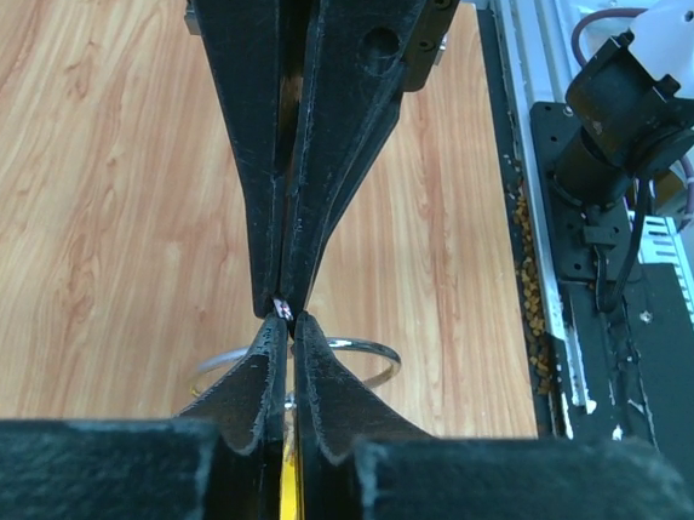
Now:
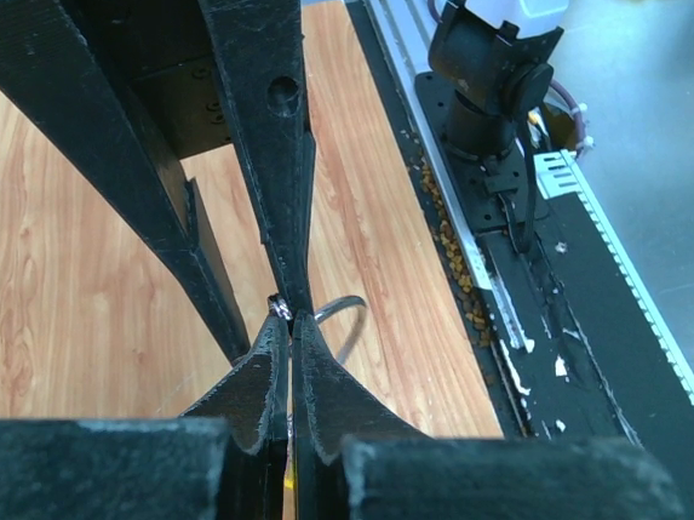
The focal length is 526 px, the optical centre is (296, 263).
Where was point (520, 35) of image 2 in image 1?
[678, 94]
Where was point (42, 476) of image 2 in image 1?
on the gripper
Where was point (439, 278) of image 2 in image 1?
[513, 315]
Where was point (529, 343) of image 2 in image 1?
[591, 404]
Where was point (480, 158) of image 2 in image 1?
[583, 204]
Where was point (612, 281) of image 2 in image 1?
[690, 365]
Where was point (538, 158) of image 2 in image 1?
[644, 219]
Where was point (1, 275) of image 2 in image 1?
[81, 199]
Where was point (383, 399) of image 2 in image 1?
[432, 420]
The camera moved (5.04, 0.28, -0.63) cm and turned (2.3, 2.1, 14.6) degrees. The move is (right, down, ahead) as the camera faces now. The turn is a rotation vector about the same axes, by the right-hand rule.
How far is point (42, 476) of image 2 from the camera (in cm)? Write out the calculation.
In image 1: it moves with the camera, so can't triangulate
Estimated depth ~ 3.2 cm
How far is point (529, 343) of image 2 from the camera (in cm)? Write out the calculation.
In image 1: (591, 404)
Lens distortion: small
With the camera's turn undone = (591, 404) rotated by (-2.3, -2.1, -14.6) degrees = (597, 348)
Disparity in x = 597 - 529 = 68 px
Pixels from centre = 597 - 296 = 301 px
Depth = (focal length * move right - pixels from centre * move ahead) / disparity = (526 * 5.04 - 301 * (-0.63)) / 68 = (2651.04 - (-189.63)) / 68 = 2840.67 / 68 = 41.8 cm
